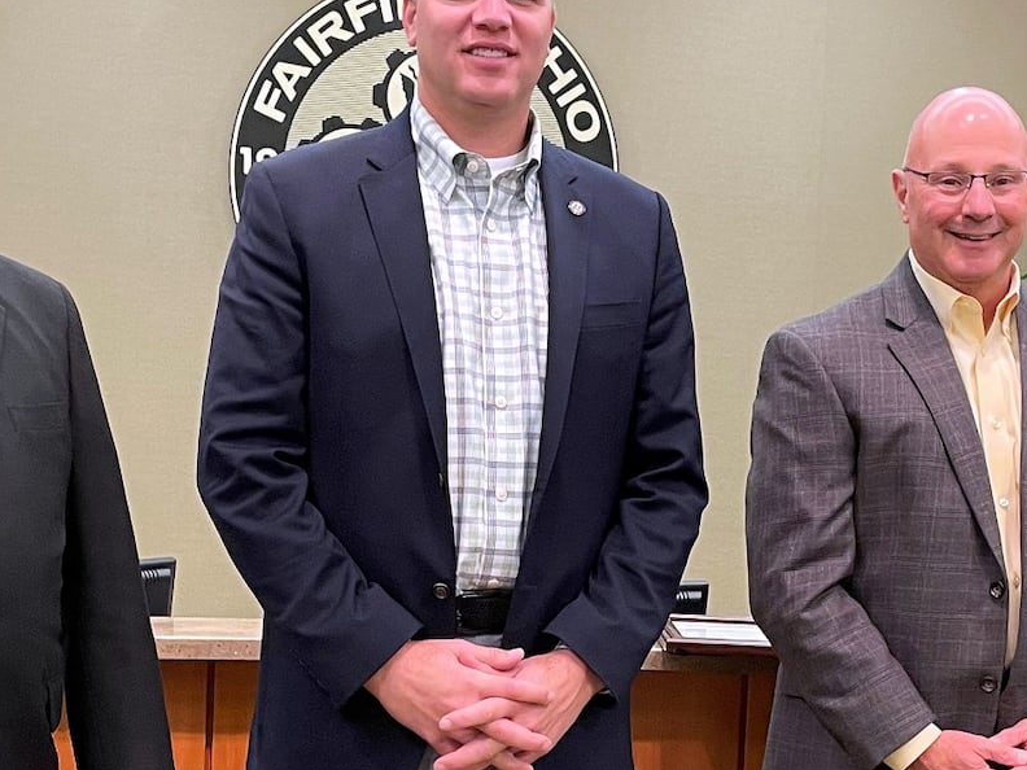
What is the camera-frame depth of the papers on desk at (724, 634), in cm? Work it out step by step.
Edges: (663, 634), (767, 638)
Physical span parallel to the image plane ≈ 16.6 cm
Span in pixels = sqrt((767 - 663)^2 + (638 - 634)^2) = 104 px
Focal length ≈ 1650 px
Depth = focal length * physical span / span in pixels = 1650 * 16.6 / 104 = 263.4 cm
